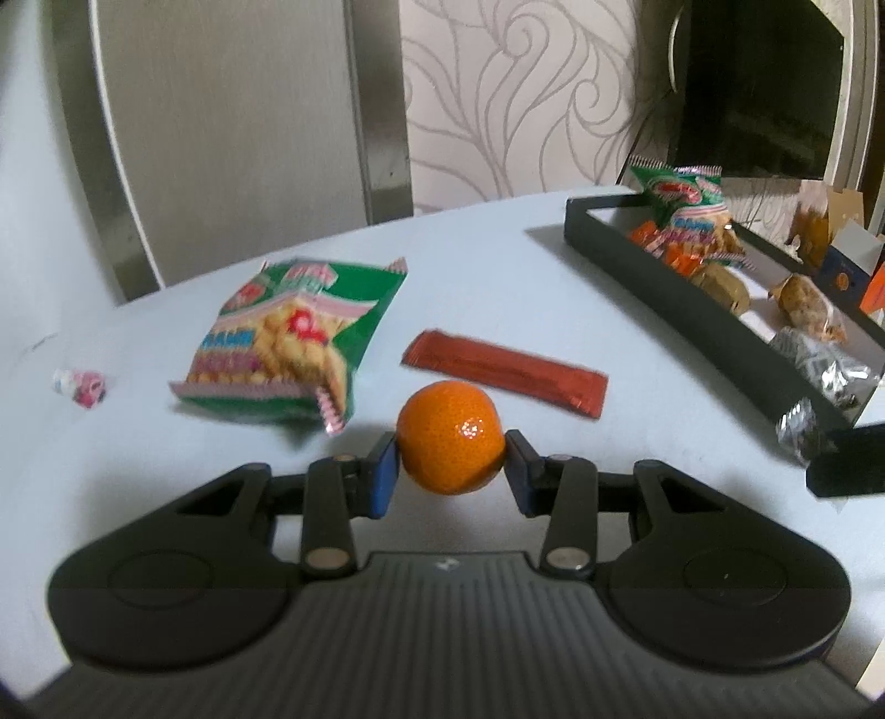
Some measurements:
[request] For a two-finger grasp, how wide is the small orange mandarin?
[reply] 3.4 cm
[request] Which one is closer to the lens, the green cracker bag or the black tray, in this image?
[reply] the green cracker bag
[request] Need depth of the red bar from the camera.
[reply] 22.7 cm
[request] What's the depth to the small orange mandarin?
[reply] 12.5 cm
